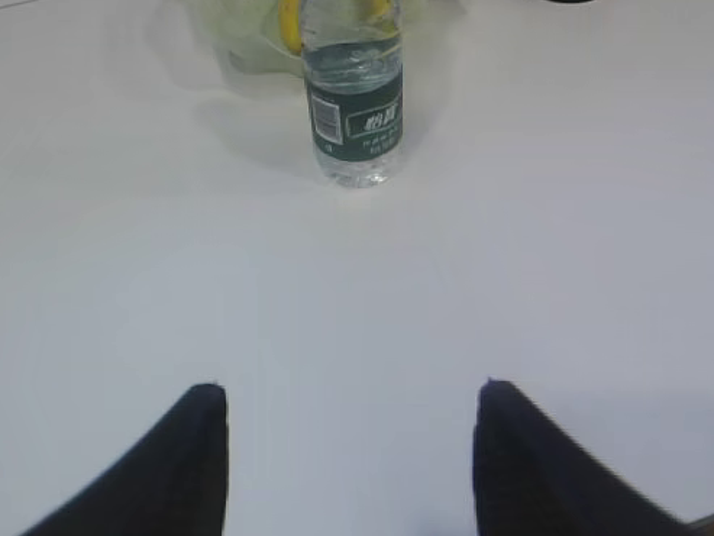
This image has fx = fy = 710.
Say which is more distant from the camera: the point at <613, 357> or the point at <49, 123>.
The point at <49, 123>
How far do you reckon the point at <219, 184> is from the point at <613, 357>, in meters?
0.27m
Looking at this photo, what's the depth of the point at <147, 478>, in meters?
0.09m
delta depth the point at <264, 160> vs the point at <623, 313>, in meters?
0.09m
What's the depth of the point at <219, 184> in this frame, in meters?
0.48m
